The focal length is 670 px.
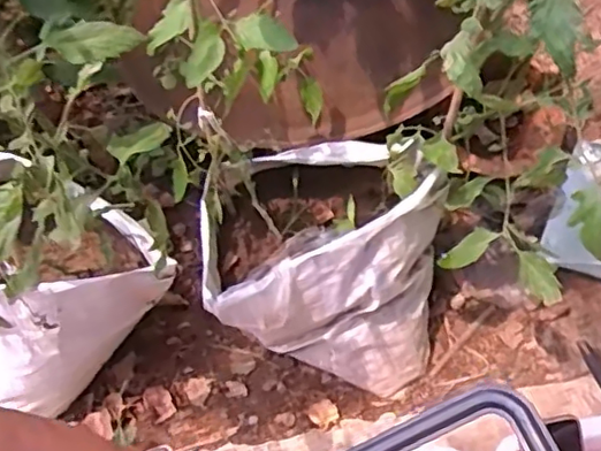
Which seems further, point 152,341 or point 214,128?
point 152,341

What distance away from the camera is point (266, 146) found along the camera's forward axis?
97.3 cm

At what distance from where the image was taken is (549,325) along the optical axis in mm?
1015

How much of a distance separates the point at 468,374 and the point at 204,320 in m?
0.410

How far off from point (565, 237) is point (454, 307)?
23.6cm

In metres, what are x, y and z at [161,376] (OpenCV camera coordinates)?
(-0.208, 0.228, 1.006)

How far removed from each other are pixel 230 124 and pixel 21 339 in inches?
16.47

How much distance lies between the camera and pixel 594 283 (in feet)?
3.430

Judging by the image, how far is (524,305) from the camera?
1.034 meters

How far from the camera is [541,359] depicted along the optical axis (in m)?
0.986

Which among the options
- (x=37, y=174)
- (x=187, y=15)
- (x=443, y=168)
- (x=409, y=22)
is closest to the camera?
(x=37, y=174)

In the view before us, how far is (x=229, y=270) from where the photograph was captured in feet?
3.071

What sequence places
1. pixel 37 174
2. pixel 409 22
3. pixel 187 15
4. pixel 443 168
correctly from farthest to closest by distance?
pixel 409 22 > pixel 443 168 > pixel 187 15 > pixel 37 174

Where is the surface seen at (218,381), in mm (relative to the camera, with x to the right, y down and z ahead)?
(-123, 233, 996)

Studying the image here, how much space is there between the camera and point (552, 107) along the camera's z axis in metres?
1.143

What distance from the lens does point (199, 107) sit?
0.880 meters

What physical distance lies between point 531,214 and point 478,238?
0.284m

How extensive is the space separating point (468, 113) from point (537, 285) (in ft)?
0.831

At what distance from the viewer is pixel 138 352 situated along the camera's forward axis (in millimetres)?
1034

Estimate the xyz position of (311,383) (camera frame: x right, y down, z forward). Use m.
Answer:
(0.016, 0.236, 0.987)

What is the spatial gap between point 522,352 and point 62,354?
65.4cm

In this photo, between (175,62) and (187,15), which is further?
(175,62)

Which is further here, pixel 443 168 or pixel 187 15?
pixel 443 168
